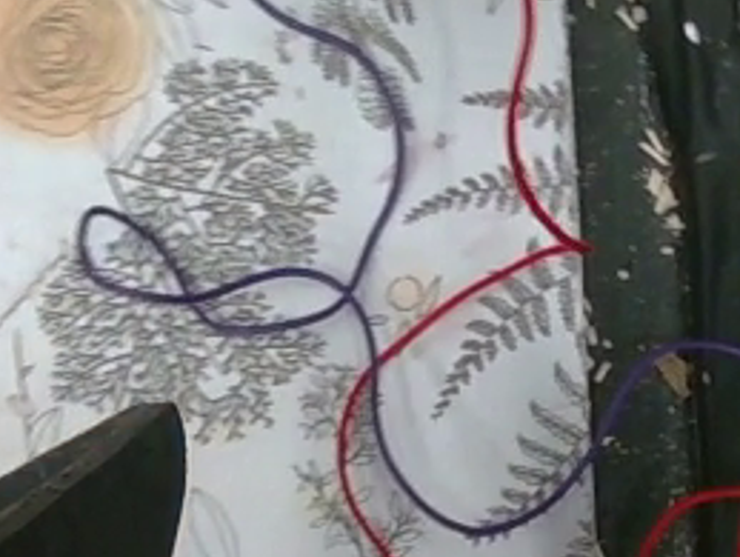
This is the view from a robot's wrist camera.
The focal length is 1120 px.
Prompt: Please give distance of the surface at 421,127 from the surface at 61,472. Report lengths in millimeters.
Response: 138 mm.

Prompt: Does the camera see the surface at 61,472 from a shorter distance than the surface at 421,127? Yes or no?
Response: Yes.

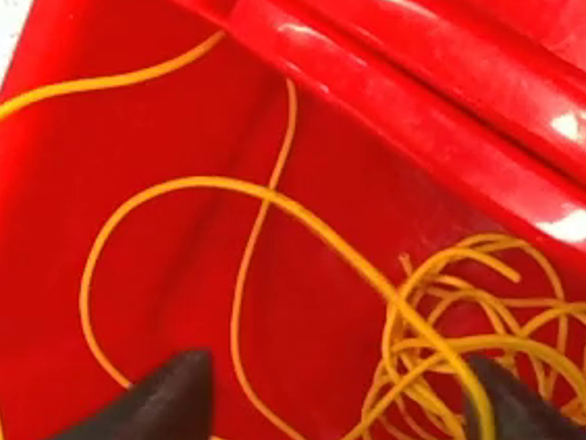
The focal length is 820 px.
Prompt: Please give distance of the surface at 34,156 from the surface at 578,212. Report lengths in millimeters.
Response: 101 mm.

